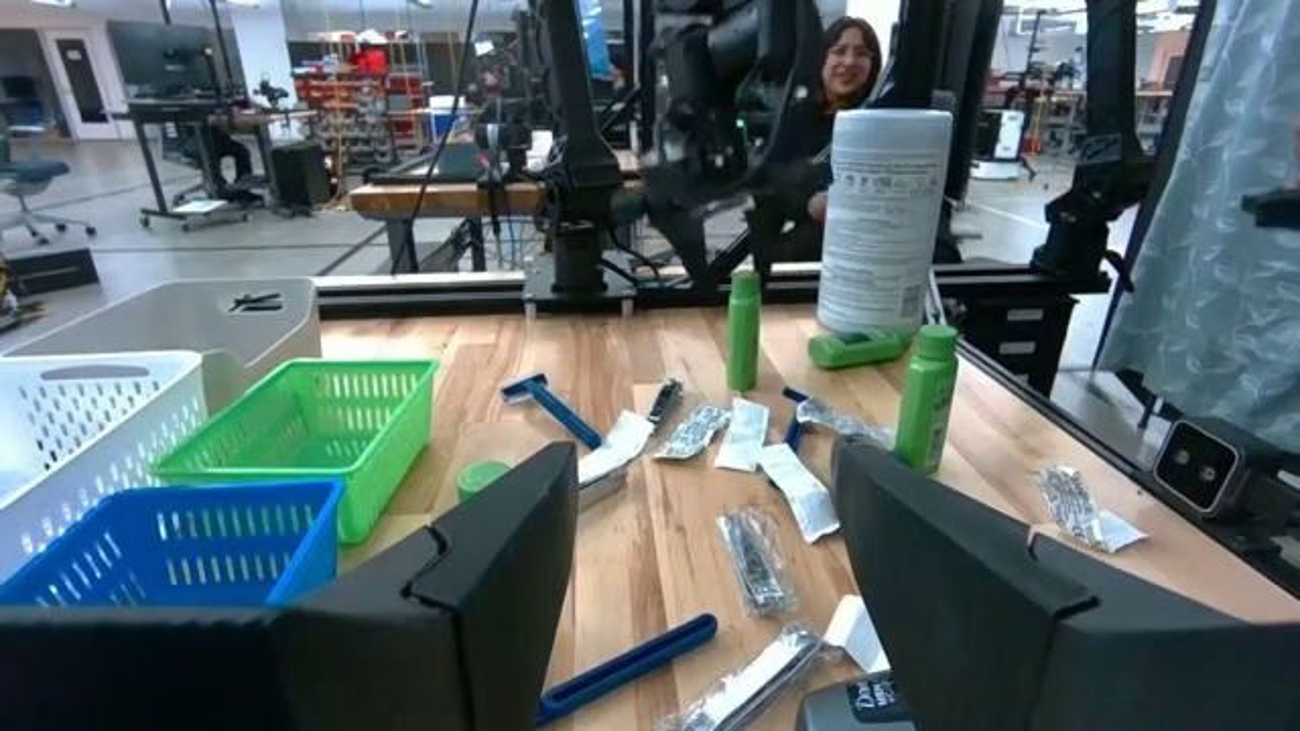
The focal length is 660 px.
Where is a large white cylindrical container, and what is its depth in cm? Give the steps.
Position in the image: (890, 141)
Endpoints: (827, 216), (937, 225)
Size in pixels = √((937 − 827)² + (225 − 216)²) = 110 px
True size ≈ 10.7 cm
Depth = focal length × true size / size in pixels = 660 × 10.7 / 110 = 64.2 cm
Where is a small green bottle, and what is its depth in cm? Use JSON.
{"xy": [931, 372], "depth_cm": 40.0}
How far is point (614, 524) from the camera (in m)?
0.387
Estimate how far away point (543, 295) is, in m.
0.743
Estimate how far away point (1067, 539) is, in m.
0.363
